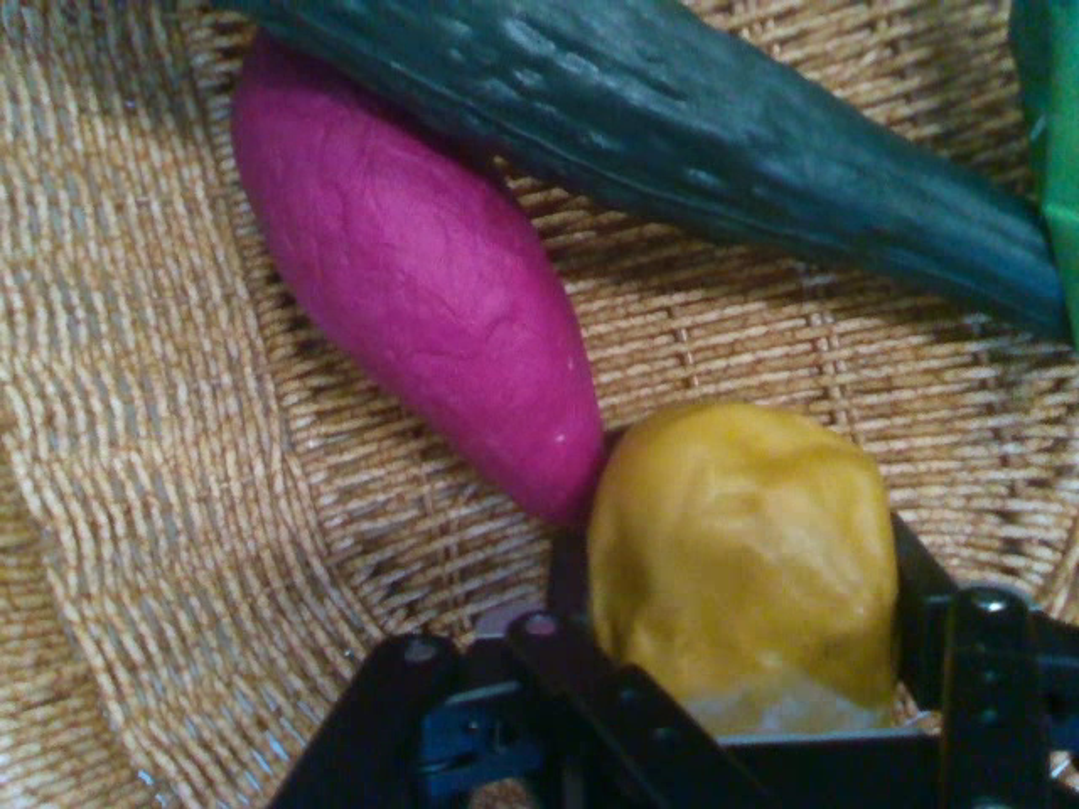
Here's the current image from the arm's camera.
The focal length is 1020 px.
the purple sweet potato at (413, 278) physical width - 3.9 cm
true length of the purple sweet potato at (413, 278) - 8.7 cm
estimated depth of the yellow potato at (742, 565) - 15.5 cm
